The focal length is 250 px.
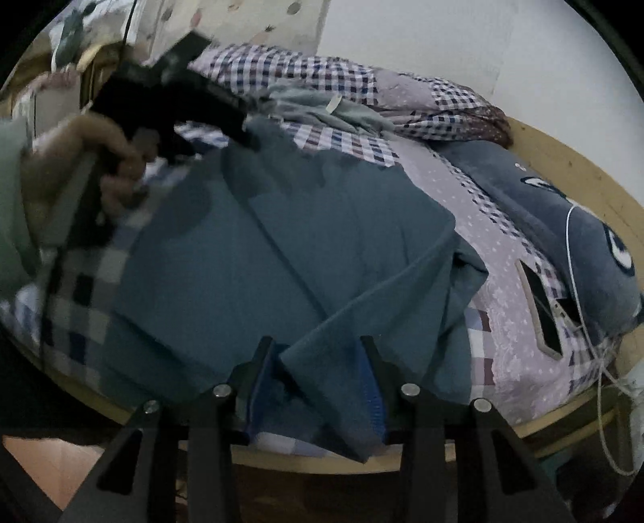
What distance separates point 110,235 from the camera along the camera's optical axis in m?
0.150

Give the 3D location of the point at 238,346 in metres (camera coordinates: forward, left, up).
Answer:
(0.126, 0.043, -0.037)

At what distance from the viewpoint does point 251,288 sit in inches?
5.67

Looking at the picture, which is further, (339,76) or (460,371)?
(339,76)

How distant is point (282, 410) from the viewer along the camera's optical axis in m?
0.118

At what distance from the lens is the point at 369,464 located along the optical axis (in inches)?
6.31

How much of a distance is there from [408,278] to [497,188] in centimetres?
71.8

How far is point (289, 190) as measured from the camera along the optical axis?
0.693 feet

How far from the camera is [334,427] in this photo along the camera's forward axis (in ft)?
0.378

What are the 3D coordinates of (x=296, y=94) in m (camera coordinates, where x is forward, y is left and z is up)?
(0.584, 0.065, 0.549)

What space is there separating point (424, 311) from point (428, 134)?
999 millimetres

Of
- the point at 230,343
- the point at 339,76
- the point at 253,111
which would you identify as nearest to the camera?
the point at 230,343

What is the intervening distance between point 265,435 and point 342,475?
0.079m

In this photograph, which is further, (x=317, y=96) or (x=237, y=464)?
(x=317, y=96)

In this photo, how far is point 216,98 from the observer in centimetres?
14.6

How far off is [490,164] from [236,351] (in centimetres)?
96.6

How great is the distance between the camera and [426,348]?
13.8 centimetres

